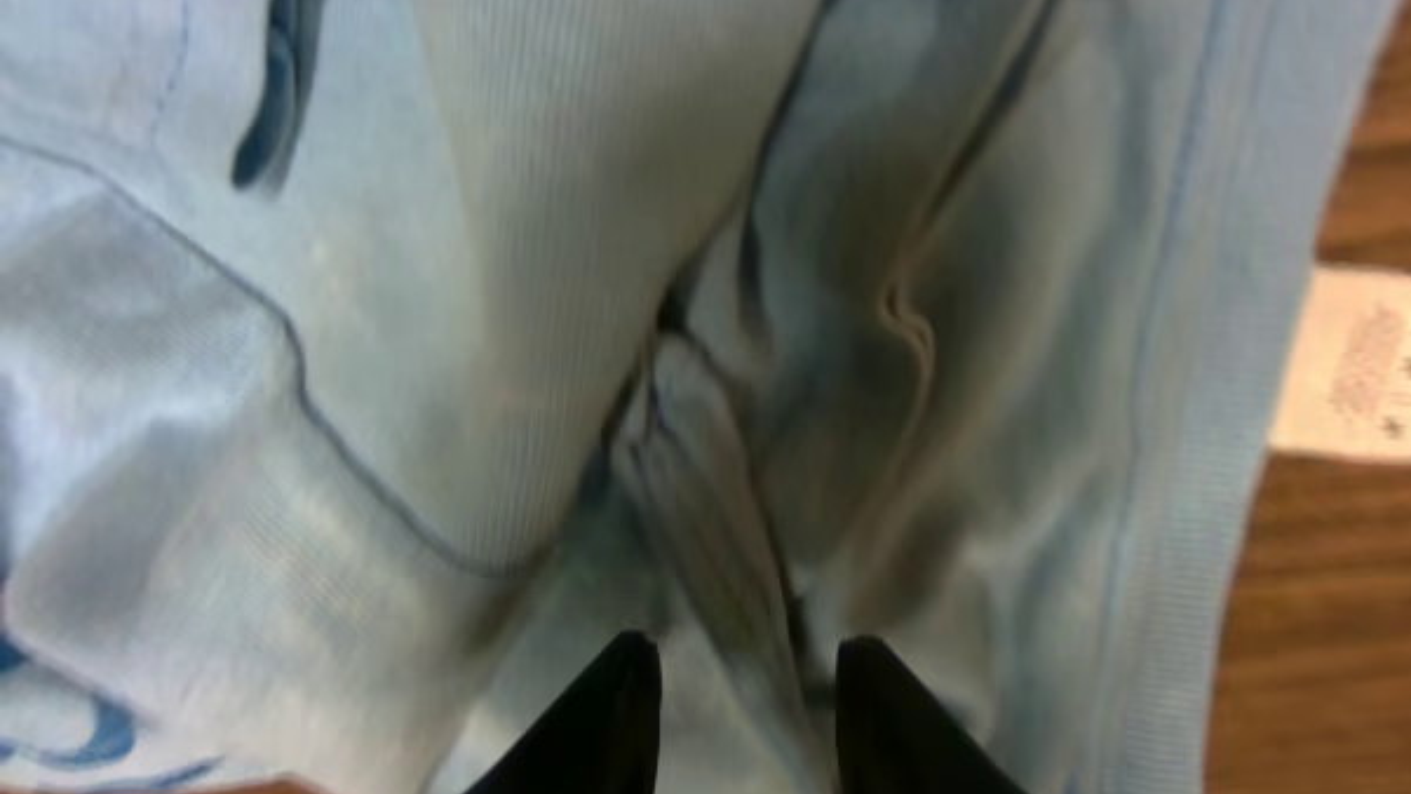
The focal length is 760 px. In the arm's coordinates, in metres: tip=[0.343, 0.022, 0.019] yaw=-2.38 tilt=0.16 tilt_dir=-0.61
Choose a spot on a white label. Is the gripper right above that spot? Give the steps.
White label: at (1391, 320)
Going straight down, the gripper lands at: (748, 594)
Error right in the picture ≈ 0.089 m
Error up in the picture ≈ 0.042 m
Picture right, in the arm's axes = (cos(yaw), sin(yaw)) = (cos(-2.38), sin(-2.38)) = (-0.724, -0.690)
Picture up, in the arm's axes = (-sin(yaw), cos(yaw)) = (0.690, -0.724)
Move = error right × picture right + error up × picture up = 0.089 × (-0.724, -0.690) + 0.042 × (0.690, -0.724) = (-0.035, -0.092) m
Goal = tip + move = (0.343, 0.022) + (-0.035, -0.092) = (0.308, -0.070) m
Distance to move = √((-0.035)² + (-0.092)²) = 0.098 m
Lined up (within 0.02 m)? 0.098 ≥ 0.02, so no
